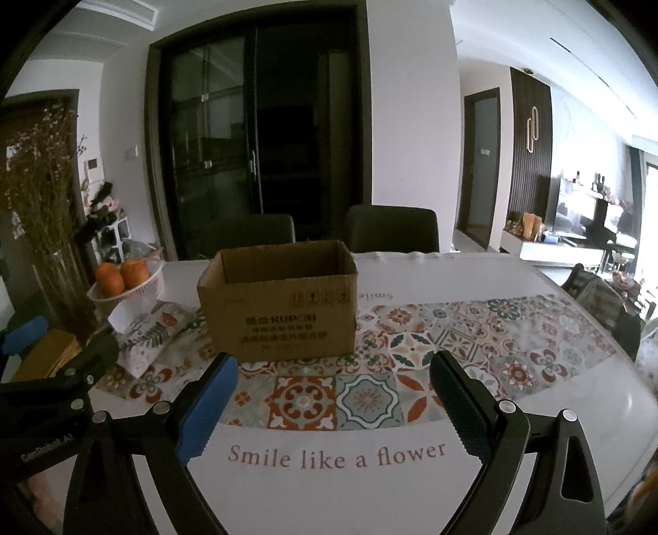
(1) What's the depth to pixel (x=252, y=135)?
1) 3.69 meters
2) 2.27 meters
3) 1.39 meters
4) 6.00 meters
Solution: 3
(2) Compute the depth of pixel (x=151, y=140) in camera coordinates.
1) 2.29 meters
2) 1.23 meters
Solution: 2
(3) What's the range from the camera to pixel (x=260, y=474)?
1) 0.11 meters
2) 0.23 meters
Solution: 2
(4) Tell me which of pixel (x=452, y=119) and pixel (x=226, y=335) sits nearer to the lens.
1) pixel (x=226, y=335)
2) pixel (x=452, y=119)
Solution: 1
(5) Tell me if pixel (x=487, y=180) is beyond 1 meter from the camera.
1) No
2) Yes
Solution: 2
